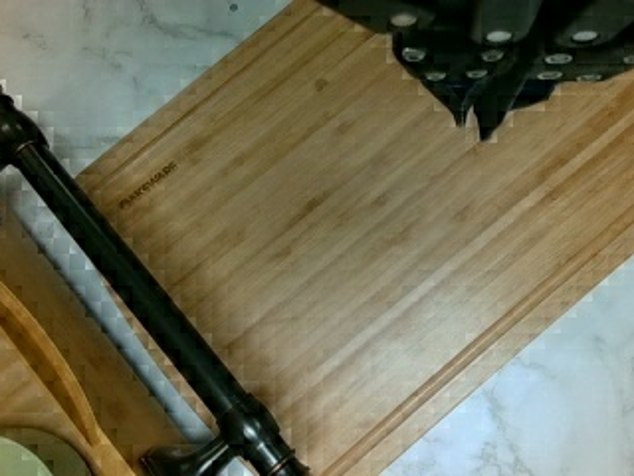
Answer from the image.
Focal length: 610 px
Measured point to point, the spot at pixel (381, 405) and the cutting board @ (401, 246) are 4.4 in apart.
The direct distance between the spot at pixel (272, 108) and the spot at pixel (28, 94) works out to 7.4 in.
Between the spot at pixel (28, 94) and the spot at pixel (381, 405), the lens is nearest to the spot at pixel (381, 405).
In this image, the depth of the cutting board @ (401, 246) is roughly 17.1 in.
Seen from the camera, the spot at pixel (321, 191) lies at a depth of 17.5 in.
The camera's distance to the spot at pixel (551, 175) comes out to 17.0 in.
